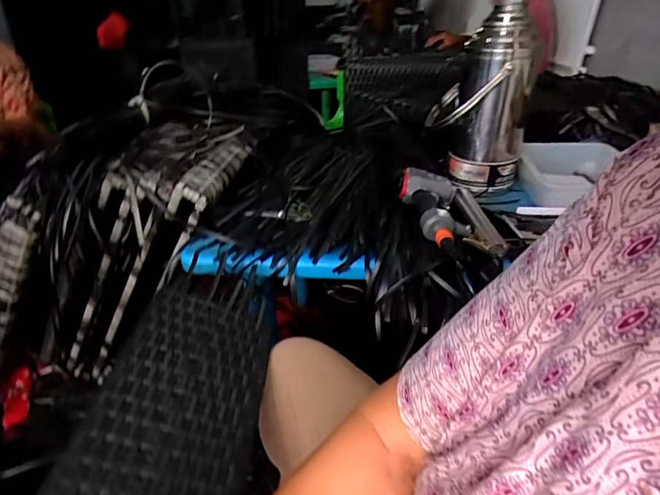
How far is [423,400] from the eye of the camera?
0.286m

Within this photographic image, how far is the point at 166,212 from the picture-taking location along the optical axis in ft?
2.529

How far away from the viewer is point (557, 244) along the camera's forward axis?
227mm

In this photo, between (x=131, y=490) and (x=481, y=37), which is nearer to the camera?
(x=131, y=490)

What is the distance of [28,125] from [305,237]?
4.135ft

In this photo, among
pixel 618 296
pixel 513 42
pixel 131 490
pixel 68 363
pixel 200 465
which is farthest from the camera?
pixel 68 363

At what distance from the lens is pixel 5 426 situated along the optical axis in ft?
3.229

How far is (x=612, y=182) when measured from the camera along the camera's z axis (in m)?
0.207

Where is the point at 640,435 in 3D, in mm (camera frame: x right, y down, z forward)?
(116, 71, 158)

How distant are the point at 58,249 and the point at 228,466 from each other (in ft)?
1.815

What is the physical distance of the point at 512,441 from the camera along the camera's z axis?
22.0 cm

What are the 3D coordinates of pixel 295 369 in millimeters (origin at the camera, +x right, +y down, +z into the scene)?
(-50, 172, 580)

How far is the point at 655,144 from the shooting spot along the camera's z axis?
203mm

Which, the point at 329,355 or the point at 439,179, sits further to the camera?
the point at 439,179

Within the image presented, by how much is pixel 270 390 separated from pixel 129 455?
0.696 feet

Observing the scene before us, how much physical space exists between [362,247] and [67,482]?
20.79 inches

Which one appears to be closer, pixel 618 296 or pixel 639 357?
pixel 639 357

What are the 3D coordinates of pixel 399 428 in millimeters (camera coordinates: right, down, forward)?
(51, 134, 306)

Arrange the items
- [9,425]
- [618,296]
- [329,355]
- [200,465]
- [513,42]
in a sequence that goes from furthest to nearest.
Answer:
[9,425] > [513,42] > [329,355] > [200,465] > [618,296]

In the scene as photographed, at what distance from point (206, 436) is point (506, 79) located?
813 mm

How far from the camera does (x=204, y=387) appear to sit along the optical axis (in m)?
0.515

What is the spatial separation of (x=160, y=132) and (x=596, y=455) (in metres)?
1.016

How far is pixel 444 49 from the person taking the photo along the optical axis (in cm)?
189.4
